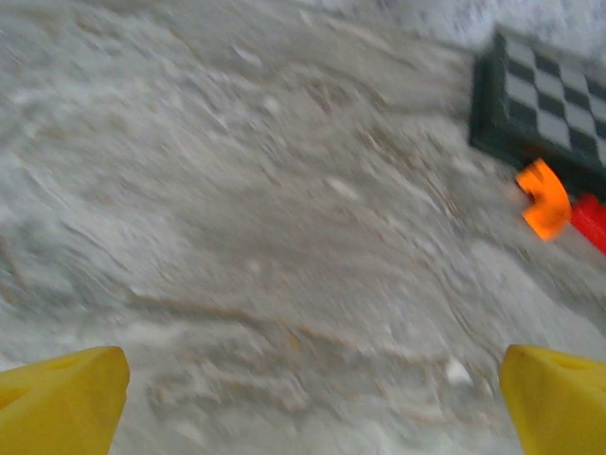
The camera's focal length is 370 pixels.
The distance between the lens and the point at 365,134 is 0.382 m.
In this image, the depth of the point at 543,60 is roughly 0.477 m.
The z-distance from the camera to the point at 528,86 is 0.437 m.
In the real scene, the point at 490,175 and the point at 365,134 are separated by 0.149 m, point to point.
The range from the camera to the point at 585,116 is 0.444 m.
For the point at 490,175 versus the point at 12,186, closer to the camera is the point at 12,186.
